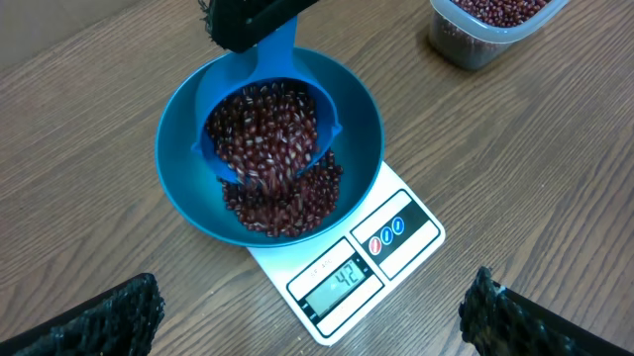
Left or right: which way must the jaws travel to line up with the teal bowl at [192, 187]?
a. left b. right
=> a
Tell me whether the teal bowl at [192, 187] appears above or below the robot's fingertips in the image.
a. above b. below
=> a
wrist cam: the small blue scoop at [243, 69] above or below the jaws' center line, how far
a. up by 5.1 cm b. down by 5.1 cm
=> a
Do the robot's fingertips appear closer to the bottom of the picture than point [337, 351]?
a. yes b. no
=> b
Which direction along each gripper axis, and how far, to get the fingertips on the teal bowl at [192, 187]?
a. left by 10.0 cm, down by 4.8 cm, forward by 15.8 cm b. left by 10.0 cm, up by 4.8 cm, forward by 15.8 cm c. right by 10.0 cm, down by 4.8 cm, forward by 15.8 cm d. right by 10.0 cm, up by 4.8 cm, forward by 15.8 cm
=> a
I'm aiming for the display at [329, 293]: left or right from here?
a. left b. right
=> b
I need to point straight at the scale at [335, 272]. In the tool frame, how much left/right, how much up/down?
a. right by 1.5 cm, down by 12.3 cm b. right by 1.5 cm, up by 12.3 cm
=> a
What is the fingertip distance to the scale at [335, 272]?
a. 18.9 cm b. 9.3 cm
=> a
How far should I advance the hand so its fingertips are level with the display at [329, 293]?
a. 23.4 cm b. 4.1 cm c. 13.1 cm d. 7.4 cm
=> c
